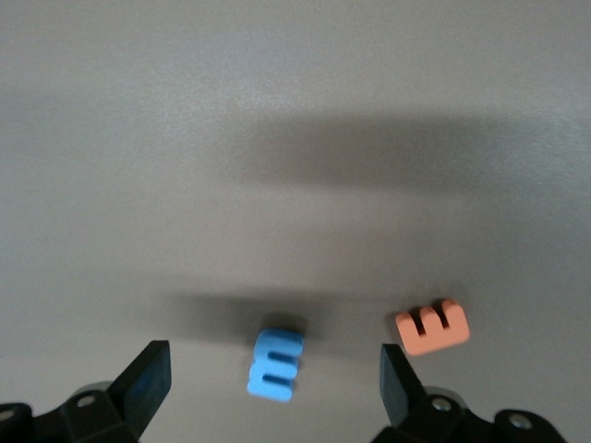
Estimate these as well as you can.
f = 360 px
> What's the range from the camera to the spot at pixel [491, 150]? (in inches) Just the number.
6.2
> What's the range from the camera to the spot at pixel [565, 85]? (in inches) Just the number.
5.9
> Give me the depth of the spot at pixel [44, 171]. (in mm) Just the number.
176
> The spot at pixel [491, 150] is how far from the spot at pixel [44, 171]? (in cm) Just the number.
21.3
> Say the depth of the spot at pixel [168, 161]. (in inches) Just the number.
6.7
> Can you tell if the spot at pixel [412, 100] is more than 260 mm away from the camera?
no
